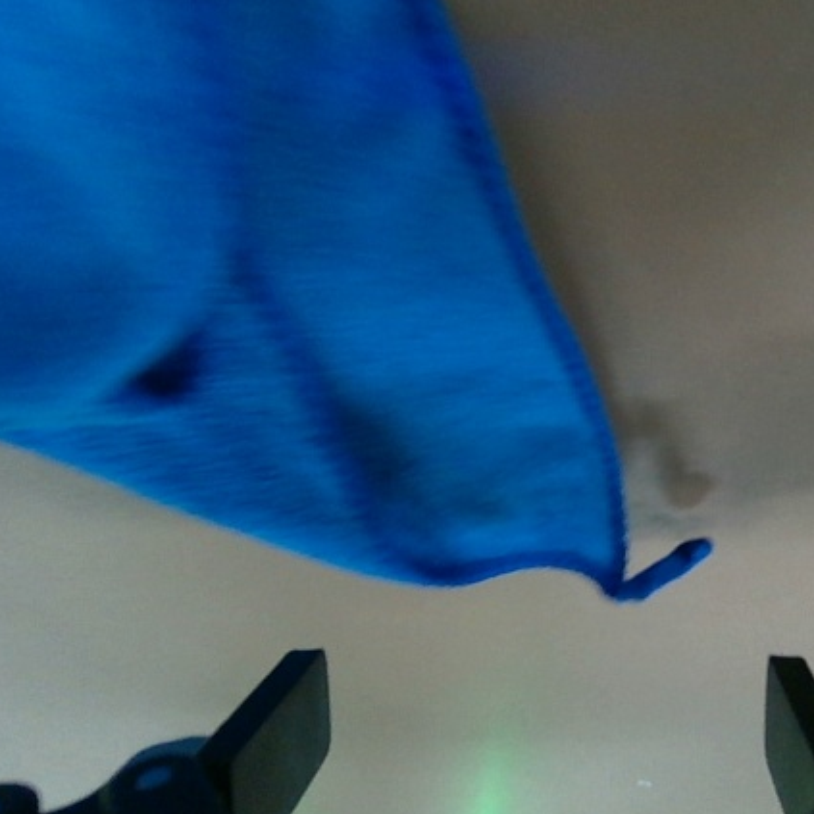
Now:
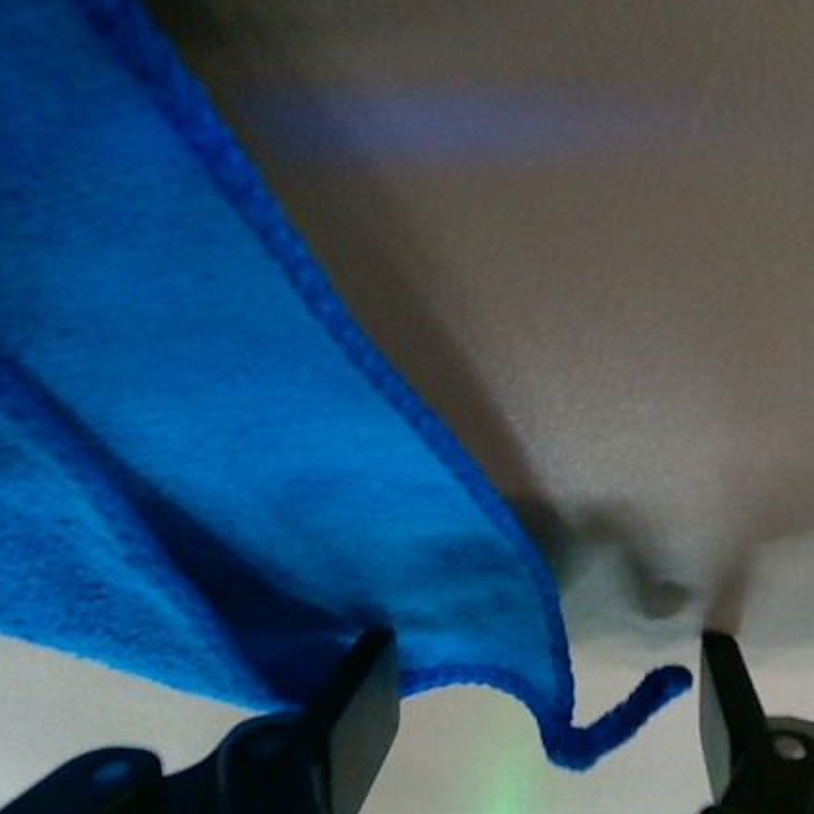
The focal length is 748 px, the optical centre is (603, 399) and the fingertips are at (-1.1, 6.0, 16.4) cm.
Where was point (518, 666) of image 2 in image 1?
[575, 547]
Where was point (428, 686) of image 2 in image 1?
[498, 572]
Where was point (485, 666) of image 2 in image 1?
[547, 552]
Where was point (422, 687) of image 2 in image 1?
[493, 573]
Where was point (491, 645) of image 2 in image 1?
[555, 531]
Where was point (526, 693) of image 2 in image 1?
[583, 566]
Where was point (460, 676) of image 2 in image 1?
[525, 562]
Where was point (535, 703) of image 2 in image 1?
[592, 570]
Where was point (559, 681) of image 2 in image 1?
[616, 546]
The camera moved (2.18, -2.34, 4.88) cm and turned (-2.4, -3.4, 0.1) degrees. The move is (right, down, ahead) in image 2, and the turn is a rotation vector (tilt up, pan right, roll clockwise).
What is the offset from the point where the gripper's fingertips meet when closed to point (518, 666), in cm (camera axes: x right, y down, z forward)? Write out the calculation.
In image 1: (575, 547)
Lens distortion: small
Without the rotation = (575, 547) rotated by (2.4, 3.4, -0.1) degrees = (620, 515)
Parallax in y = 515 - 666 = -151 px
Pixels from centre = 515 - 399 = 116 px
Depth = (focal length * move down - pixels from centre * move ahead) / parallax = (748 * (-2.34) - 116 * 4.88) / (-151) = (-1750.32 - 566.08) / (-151) = -2316.4 / (-151) = 15.3 cm
Right of the camera = (x - centre x) * depth / focal length = (518 - 603) * 15.3 / 748 = -1.7 cm
Down from the camera = (y - centre y) * depth / focal length = (666 - 399) * 15.3 / 748 = 5.5 cm
From the fingertips = (right, down, depth) - fingertips = (-1.7, 5.5, 15.3) - (-1.1, 6.0, 16.4) = (-0.6, -0.5, -1.1) cm
Between the fingers? yes
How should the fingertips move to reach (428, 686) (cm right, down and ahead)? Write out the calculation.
In image 1: (498, 572)
Lens distortion: small
Without the rotation = (498, 572) rotated by (2.4, 3.4, -0.1) degrees = (544, 538)
Parallax in y = 538 - 686 = -148 px
Pixels from centre = 538 - 399 = 139 px
Depth = (focal length * move down - pixels from centre * move ahead) / parallax = (748 * (-2.34) - 139 * 4.88) / (-148) = (-1750.32 - 678.32) / (-148) = -2428.64 / (-148) = 16.4 cm
Right of the camera = (x - centre x) * depth / focal length = (428 - 603) * 16.4 / 748 = -3.8 cm
Down from the camera = (y - centre y) * depth / focal length = (686 - 399) * 16.4 / 748 = 6.3 cm
From the fingertips = (right, down, depth) - fingertips = (-3.8, 6.3, 16.4) - (-1.1, 6.0, 16.4) = (-2.7, 0.3, 0.0) cm
Between the fingers? maybe
